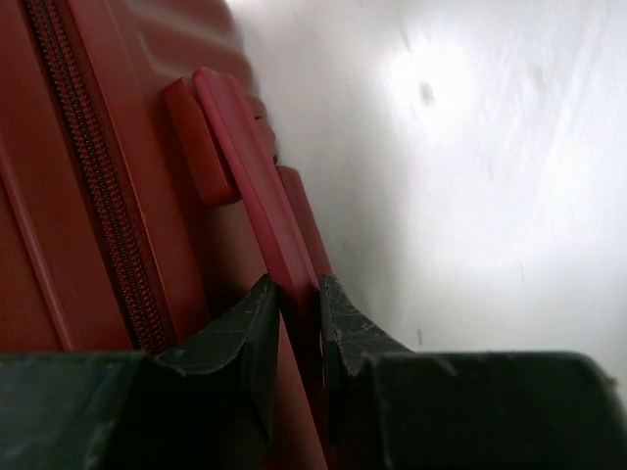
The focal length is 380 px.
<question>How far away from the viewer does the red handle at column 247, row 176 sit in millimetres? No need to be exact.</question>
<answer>Approximately 117 mm</answer>
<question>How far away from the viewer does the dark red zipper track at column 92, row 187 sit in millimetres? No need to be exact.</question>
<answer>Approximately 98 mm</answer>
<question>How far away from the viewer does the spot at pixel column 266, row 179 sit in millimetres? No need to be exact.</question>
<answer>Approximately 123 mm</answer>
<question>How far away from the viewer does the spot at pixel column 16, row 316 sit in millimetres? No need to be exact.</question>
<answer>Approximately 81 mm</answer>
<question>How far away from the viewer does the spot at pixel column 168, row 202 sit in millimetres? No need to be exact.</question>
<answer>Approximately 112 mm</answer>
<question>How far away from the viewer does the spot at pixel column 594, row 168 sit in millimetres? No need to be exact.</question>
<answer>Approximately 154 mm</answer>
